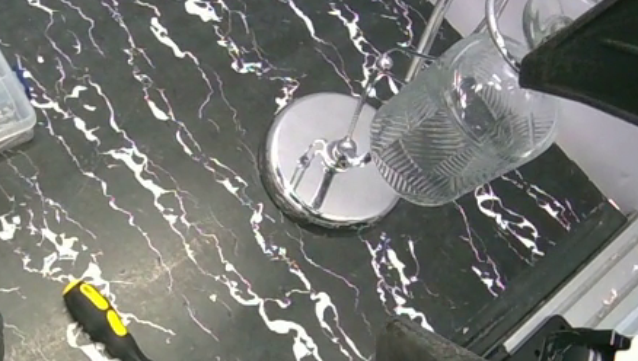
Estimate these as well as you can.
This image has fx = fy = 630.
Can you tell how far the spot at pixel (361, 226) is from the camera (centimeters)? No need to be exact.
63cm.
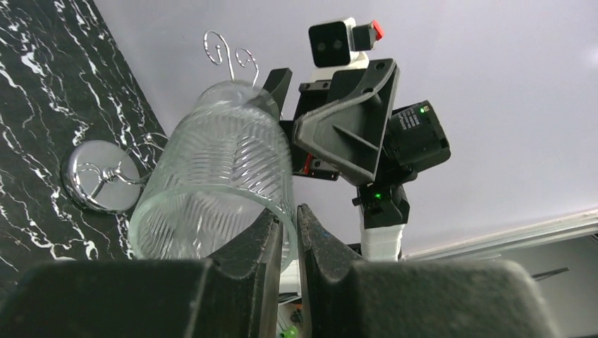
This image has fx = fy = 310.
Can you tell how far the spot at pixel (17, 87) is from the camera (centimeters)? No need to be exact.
48cm.
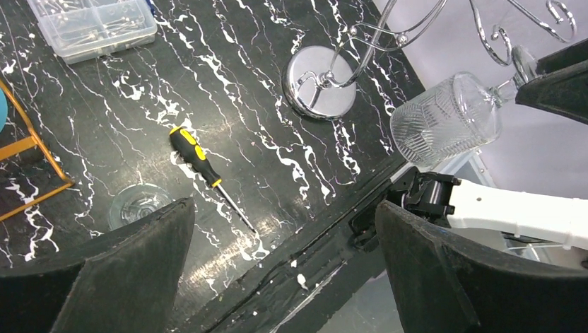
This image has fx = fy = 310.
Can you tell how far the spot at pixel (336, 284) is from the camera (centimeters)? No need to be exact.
53cm.
